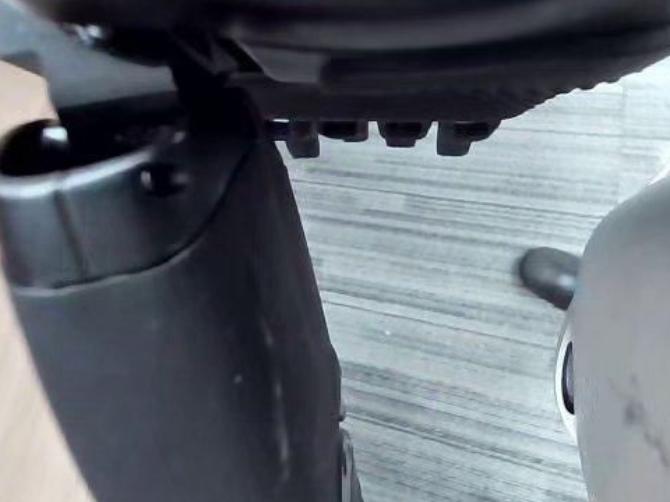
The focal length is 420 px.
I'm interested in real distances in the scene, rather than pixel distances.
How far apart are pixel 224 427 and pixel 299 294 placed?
26mm

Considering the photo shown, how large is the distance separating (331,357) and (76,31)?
0.244ft

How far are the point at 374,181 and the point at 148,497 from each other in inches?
22.78

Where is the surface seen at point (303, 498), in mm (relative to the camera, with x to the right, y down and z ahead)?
(-6, 45, 79)

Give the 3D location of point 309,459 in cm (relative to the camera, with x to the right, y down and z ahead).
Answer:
(-0.5, 3.9, 8.0)

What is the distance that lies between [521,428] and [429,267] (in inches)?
8.73

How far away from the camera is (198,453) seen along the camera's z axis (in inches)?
2.64

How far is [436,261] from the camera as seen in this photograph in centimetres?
57.5

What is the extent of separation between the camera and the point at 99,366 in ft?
0.202

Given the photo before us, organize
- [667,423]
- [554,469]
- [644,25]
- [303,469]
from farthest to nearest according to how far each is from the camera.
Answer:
[554,469], [667,423], [303,469], [644,25]

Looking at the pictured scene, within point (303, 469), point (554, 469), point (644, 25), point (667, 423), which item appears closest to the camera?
point (644, 25)

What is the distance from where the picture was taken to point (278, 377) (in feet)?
0.236

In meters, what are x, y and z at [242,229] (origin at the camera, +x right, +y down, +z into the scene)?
(-0.013, -0.003, 0.061)

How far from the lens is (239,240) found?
0.062 meters

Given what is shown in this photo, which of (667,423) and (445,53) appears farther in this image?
(667,423)

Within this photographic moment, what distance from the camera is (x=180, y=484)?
0.069 meters

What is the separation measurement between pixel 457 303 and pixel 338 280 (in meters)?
0.167

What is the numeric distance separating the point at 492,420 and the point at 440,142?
505 mm

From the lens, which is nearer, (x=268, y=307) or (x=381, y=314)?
(x=268, y=307)

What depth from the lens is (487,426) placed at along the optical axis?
1.713 feet

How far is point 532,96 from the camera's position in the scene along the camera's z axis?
2.81 inches

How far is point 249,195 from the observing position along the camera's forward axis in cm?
6.1

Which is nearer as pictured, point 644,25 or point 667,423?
point 644,25
